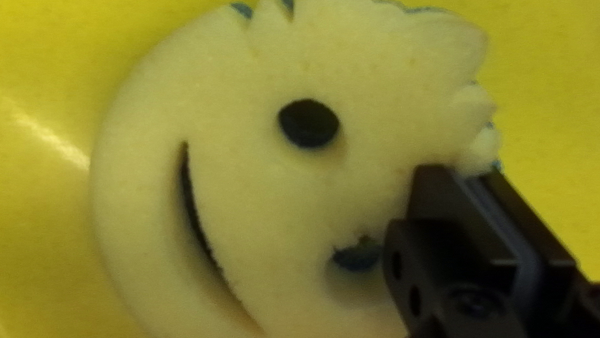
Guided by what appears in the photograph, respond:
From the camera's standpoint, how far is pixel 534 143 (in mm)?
218

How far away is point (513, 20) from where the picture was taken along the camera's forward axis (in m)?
0.209

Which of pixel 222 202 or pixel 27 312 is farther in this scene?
pixel 27 312

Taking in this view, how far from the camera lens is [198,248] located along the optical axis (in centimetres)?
17.9

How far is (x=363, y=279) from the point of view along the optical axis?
0.567 feet

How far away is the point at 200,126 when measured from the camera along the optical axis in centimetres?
16.8

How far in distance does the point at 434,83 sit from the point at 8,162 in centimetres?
12.4

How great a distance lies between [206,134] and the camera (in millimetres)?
168

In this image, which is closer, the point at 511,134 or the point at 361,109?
the point at 361,109

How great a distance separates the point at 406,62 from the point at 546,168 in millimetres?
83

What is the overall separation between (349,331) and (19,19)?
124 mm

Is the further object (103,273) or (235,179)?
(103,273)

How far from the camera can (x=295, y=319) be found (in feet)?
0.573

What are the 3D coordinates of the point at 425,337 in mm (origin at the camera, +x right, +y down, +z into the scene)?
(20, 27, 117)

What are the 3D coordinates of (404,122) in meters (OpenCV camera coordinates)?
(0.022, -0.010, 0.160)

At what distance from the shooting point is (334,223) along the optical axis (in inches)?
6.61

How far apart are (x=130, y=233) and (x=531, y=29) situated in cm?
12.4

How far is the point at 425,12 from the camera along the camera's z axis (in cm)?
15.8

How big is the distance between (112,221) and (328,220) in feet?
0.179

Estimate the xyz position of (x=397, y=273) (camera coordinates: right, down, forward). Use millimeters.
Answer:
(20, 22, 150)
